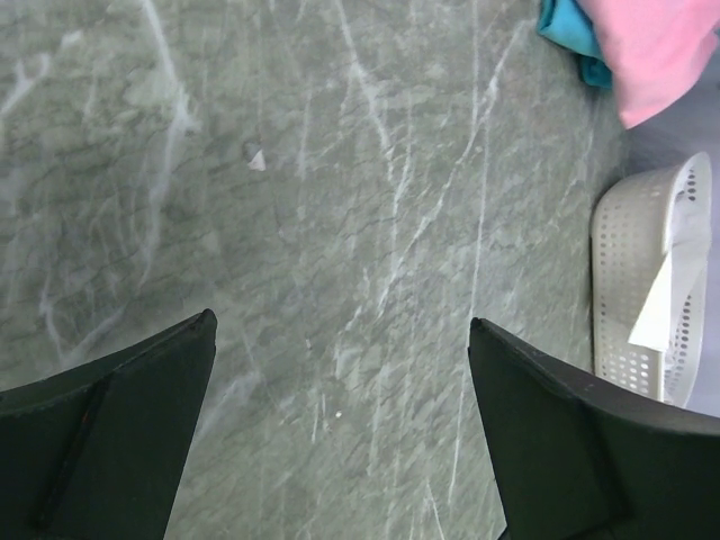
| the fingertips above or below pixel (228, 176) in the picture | below |
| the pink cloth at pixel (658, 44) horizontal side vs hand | right |
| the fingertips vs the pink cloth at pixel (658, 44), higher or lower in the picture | lower |
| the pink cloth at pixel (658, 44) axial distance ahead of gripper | 0.342 m |
